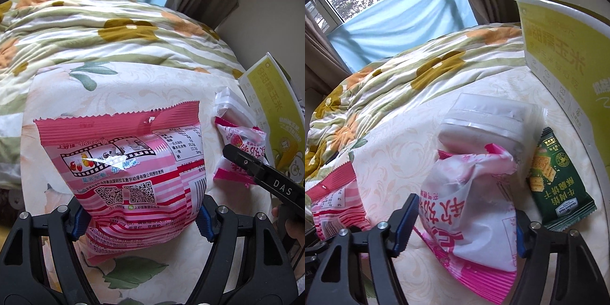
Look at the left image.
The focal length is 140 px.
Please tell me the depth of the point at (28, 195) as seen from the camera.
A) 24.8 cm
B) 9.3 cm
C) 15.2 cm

B

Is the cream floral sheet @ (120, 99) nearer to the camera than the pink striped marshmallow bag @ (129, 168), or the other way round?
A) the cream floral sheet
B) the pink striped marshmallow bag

B

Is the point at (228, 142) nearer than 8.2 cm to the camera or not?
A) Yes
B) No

B

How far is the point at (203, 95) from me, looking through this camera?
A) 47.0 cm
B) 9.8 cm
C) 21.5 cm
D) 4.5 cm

C

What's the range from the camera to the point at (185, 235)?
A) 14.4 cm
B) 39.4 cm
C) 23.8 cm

A

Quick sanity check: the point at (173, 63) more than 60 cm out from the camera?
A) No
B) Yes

A

